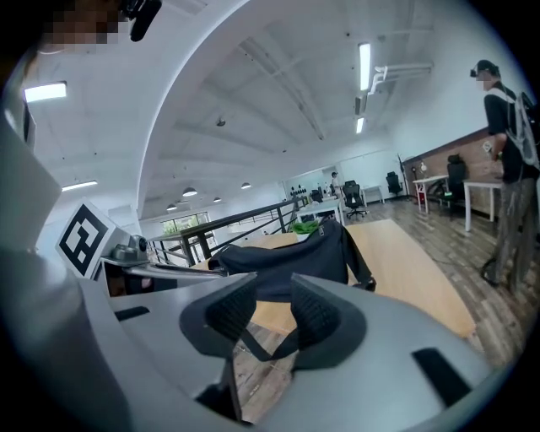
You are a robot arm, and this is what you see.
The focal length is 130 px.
Relative to point (301, 104), how far back does point (261, 179) sit?
a: 3.52m
b: 7.39m
Answer: a
Distance of point (252, 96) from the lens?
a: 6.89m
b: 4.00m
c: 2.33m
Answer: c
Looking at this photo, what's the depth of point (220, 152)?
a: 2.18m
b: 4.46m
Answer: b
Please report the distance between the lens and point (336, 132).
a: 8.97m
b: 1.18m
c: 2.32m
d: 4.56m
Answer: d
Does point (354, 272) sit beyond the 0.49m mark from the camera?
a: No
b: Yes
Answer: a
point (249, 199) further than 3m from cam
a: Yes
b: No
Answer: a
